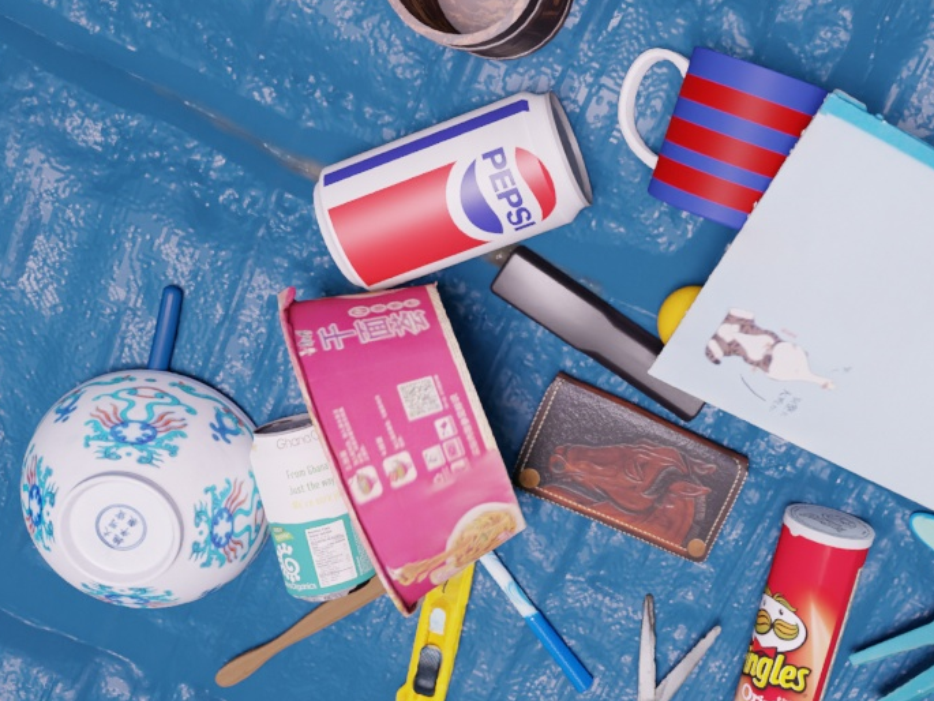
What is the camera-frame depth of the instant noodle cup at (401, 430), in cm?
65.3
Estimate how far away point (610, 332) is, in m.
0.69
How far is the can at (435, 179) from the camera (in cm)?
65.7
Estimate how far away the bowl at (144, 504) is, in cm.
70.6
